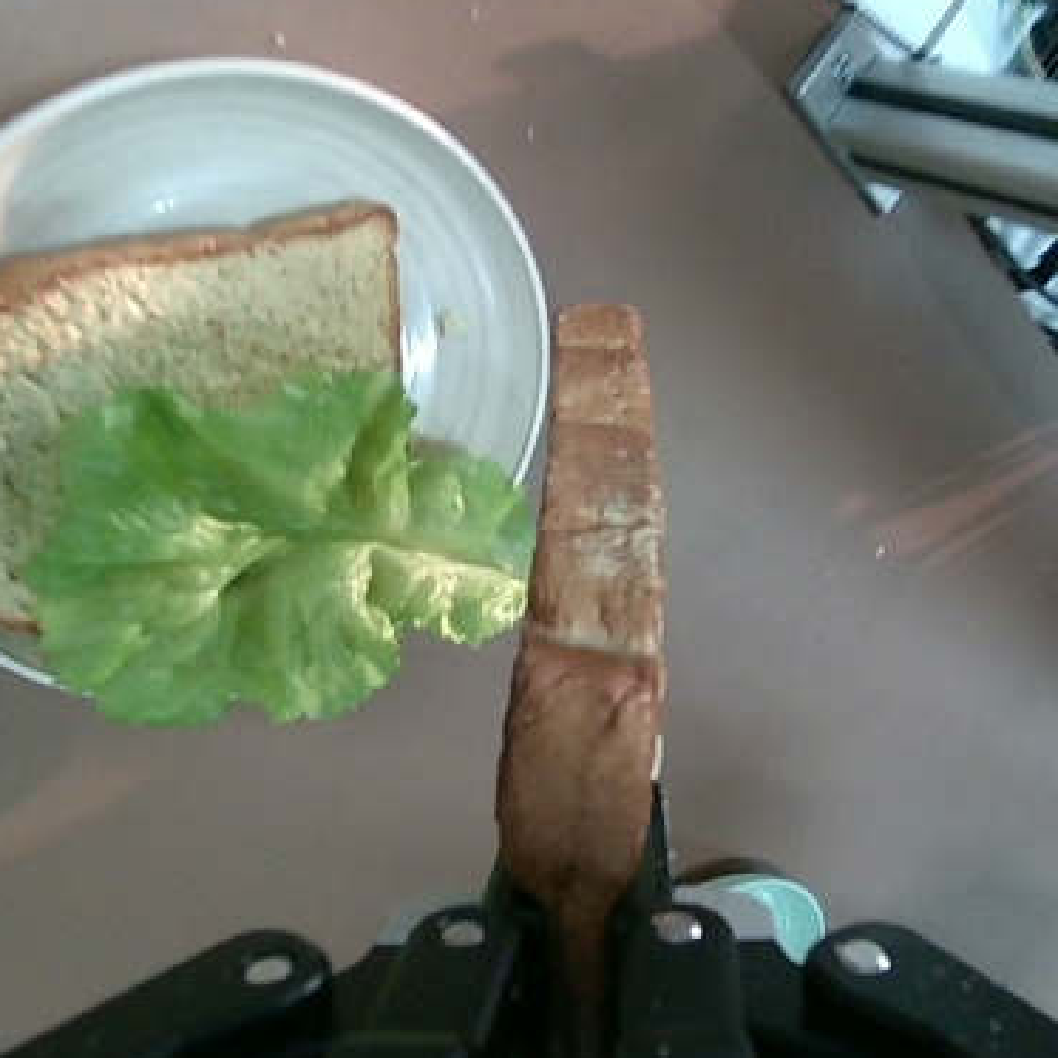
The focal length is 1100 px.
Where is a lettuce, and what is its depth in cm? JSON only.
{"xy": [268, 560], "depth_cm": 33.5}
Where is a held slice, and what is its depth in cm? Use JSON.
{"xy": [588, 645], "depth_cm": 14.0}
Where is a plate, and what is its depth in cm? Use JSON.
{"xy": [171, 106], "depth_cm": 29.4}
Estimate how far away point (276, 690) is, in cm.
34.1
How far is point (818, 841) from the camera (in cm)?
67.3
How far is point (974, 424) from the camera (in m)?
0.605
